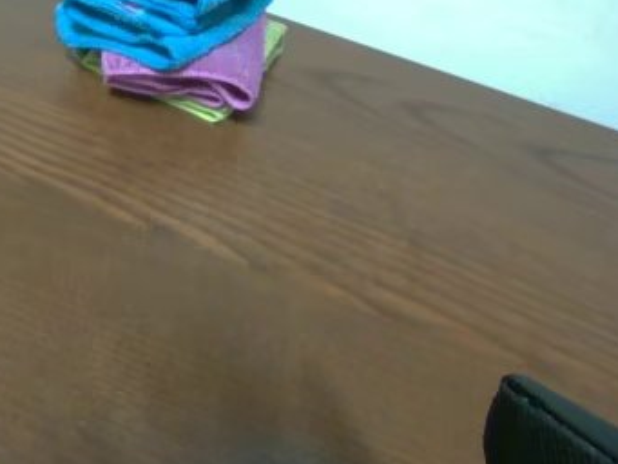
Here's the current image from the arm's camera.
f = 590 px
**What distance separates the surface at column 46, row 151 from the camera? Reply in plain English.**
The camera is 339 mm from the surface at column 46, row 151.

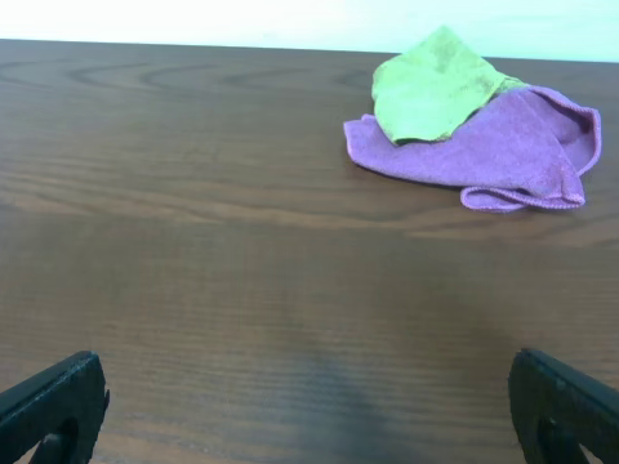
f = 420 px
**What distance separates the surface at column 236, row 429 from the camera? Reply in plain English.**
The camera is 218 mm from the surface at column 236, row 429.

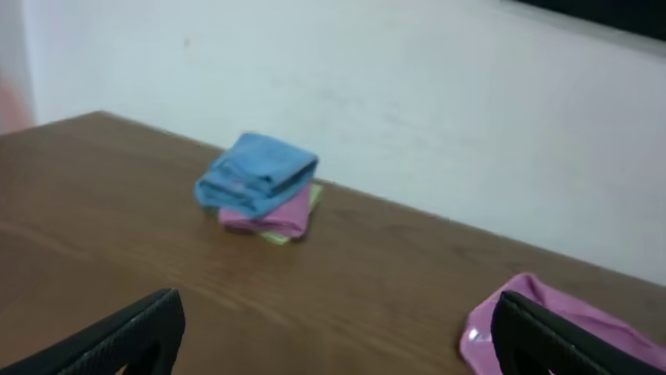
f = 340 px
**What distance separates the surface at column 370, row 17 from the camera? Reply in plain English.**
The camera is 574 mm from the surface at column 370, row 17.

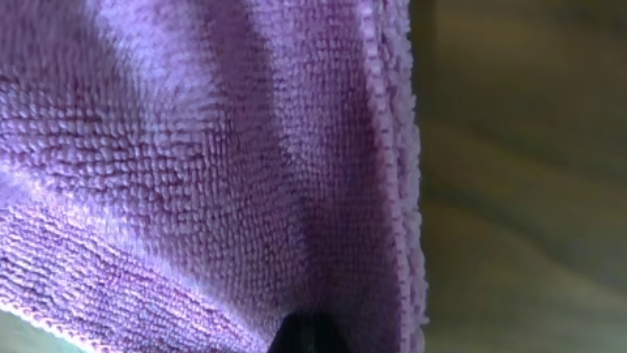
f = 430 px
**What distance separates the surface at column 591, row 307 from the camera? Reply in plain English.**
The camera is 92 mm from the surface at column 591, row 307.

